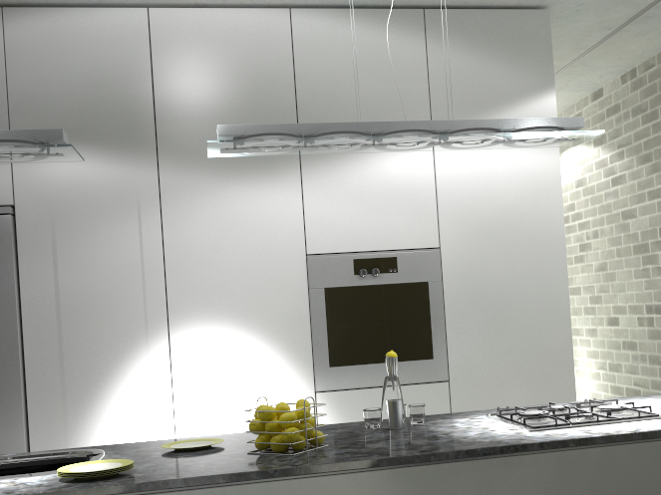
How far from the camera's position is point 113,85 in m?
4.47

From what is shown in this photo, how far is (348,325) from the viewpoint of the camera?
450 cm

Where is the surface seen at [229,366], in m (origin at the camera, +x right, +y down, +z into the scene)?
(-0.50, 0.59, 4.42)

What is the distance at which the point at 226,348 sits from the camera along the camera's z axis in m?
4.43

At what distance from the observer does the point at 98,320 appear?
4.36 meters

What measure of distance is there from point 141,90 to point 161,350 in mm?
1281

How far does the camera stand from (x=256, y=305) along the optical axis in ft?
14.6

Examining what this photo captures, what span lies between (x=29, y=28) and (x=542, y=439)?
10.5 ft

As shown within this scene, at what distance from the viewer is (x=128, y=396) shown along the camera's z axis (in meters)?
4.35

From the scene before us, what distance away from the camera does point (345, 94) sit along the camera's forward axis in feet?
15.1

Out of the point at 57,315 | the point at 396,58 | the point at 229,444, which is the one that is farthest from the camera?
the point at 396,58

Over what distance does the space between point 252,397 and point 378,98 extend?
1666 millimetres

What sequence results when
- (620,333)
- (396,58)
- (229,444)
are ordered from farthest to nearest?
(620,333) > (396,58) > (229,444)

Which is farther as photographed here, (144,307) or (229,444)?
(144,307)

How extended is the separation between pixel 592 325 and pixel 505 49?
3.05 metres

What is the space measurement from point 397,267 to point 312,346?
60 cm

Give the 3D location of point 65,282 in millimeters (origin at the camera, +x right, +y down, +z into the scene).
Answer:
(-1268, 171, 4359)

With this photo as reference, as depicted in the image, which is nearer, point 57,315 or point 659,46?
point 57,315

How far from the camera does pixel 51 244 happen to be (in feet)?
14.3

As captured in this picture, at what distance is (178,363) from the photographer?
4.39m

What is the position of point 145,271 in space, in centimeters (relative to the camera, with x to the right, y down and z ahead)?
(-90, 12, 441)

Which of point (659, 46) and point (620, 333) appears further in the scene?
point (620, 333)

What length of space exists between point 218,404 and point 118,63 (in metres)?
1.75
